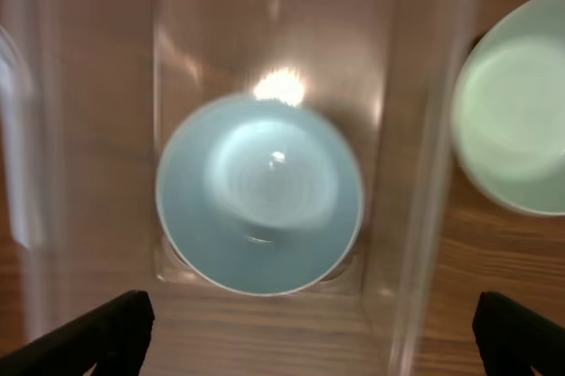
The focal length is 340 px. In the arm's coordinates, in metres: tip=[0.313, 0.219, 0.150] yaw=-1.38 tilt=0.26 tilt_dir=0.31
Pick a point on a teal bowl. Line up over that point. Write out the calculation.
Teal bowl: at (261, 194)
Going straight down, the gripper lands at: (315, 204)
Gap right in the image ≈ -0.038 m
Gap up in the image ≈ 0.004 m
Image right, in the arm's axes = (cos(yaw), sin(yaw)) = (cos(-1.38), sin(-1.38)) = (0.190, -0.982)
Image up, in the arm's axes = (-sin(yaw), cos(yaw)) = (0.982, 0.190)
Move = gap right × image right + gap up × image up = -0.038 × (0.190, -0.982) + 0.004 × (0.982, 0.190) = (-0.003, 0.038) m
Target = tip + move = (0.313, 0.219) + (-0.003, 0.038) = (0.310, 0.257) m
Distance to move = √((-0.003)² + 0.038²) = 0.038 m
Lined up already (within 0.02 m)? 0.038 ≥ 0.02, so no
